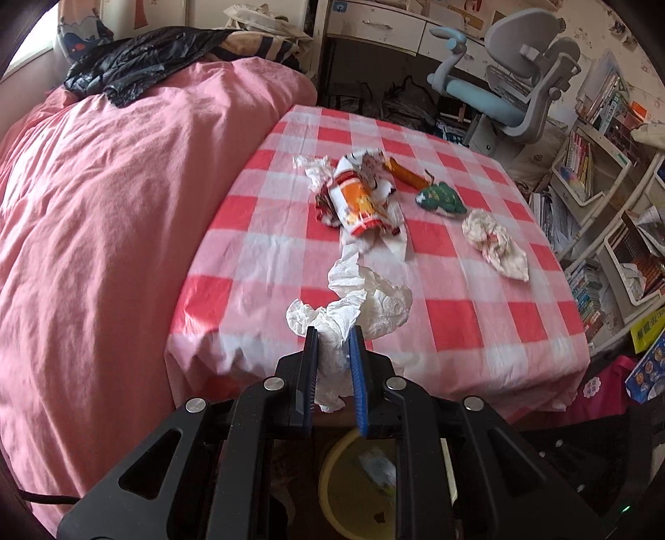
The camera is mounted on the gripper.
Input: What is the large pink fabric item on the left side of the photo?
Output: It is a pink cover spread over what looks like a bed.
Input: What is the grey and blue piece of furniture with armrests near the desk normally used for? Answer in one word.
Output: Sitting
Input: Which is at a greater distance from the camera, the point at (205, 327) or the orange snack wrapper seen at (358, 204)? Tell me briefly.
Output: It's the orange snack wrapper seen at (358, 204).
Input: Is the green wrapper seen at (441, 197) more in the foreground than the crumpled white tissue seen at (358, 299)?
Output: No
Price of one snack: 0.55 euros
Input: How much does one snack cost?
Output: One snack costs 0.55 euros.
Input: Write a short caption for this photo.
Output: A gripper holds a crumpled white tissue above a bin beside a checked tablecloth with litter on it.
